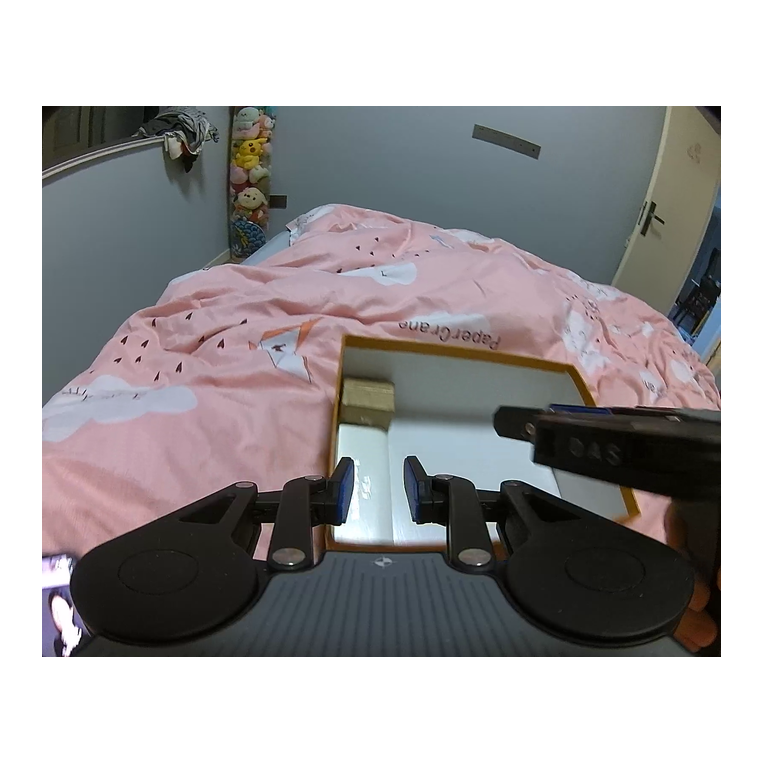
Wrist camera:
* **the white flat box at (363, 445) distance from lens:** 34.1 cm
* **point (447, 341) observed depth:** 50.9 cm
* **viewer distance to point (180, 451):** 22.4 cm
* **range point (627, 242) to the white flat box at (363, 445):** 227.1 cm
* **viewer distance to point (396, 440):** 38.5 cm
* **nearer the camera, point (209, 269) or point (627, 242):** point (209, 269)
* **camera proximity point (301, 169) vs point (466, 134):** point (466, 134)
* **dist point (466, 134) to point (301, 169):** 101.5 cm
